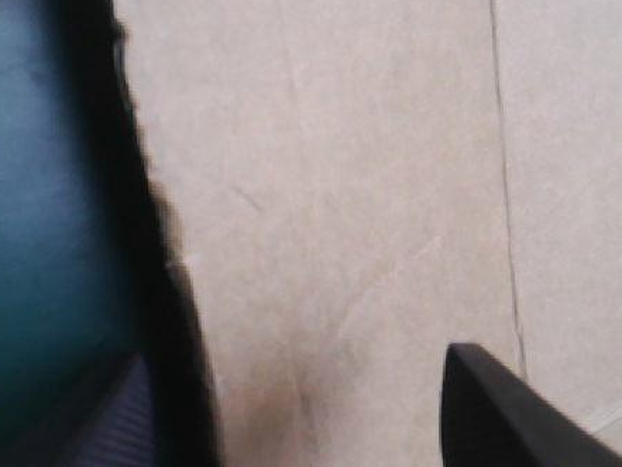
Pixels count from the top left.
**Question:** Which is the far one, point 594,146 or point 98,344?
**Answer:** Point 594,146

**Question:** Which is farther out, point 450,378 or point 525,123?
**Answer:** Point 525,123

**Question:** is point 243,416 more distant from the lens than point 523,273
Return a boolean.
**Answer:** False

